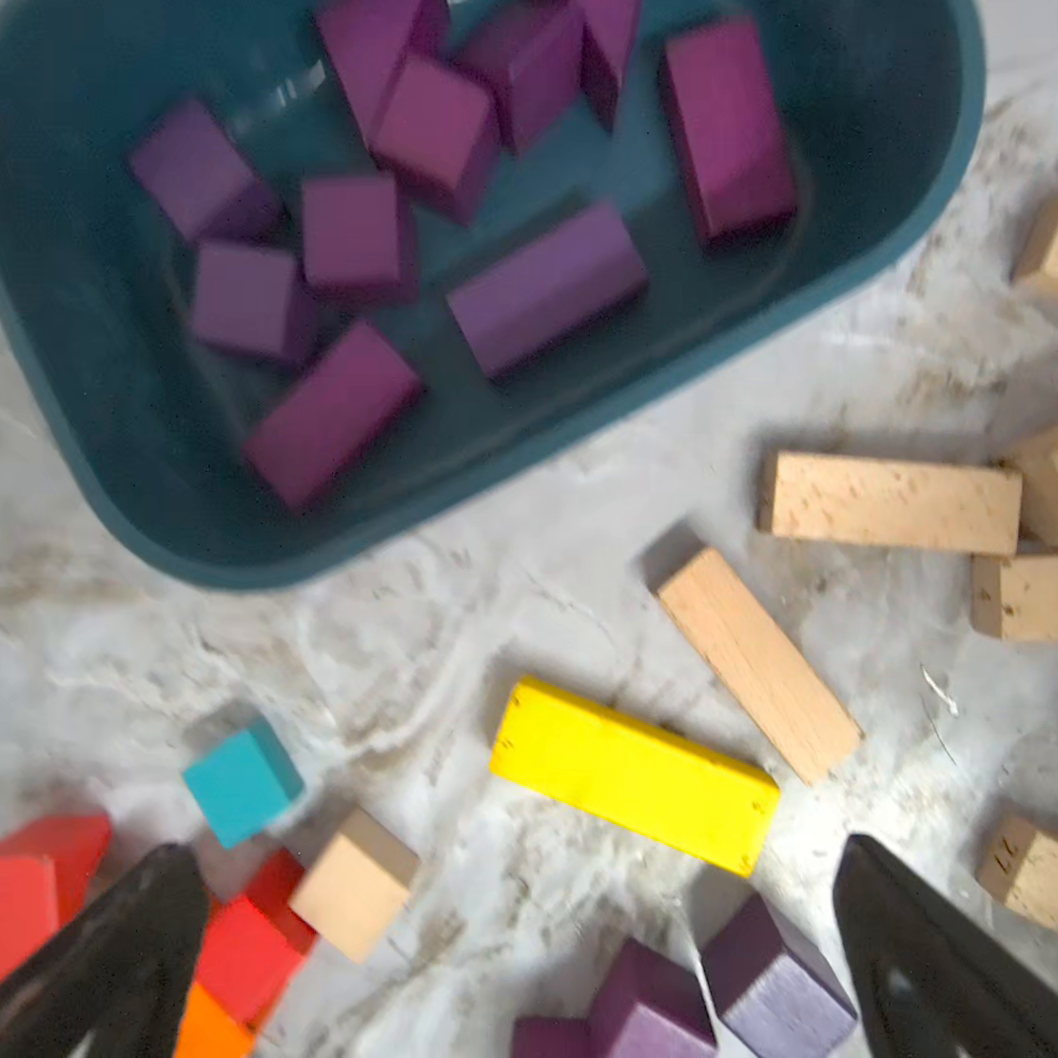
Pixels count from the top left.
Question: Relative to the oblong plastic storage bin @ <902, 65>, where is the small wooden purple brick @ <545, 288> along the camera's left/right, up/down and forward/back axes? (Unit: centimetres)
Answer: left by 9.5 cm; down by 4.7 cm; forward by 3.1 cm

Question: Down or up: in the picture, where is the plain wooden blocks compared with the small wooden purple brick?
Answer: down

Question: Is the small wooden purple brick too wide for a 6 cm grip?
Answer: no

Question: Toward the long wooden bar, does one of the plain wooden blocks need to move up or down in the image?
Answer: down

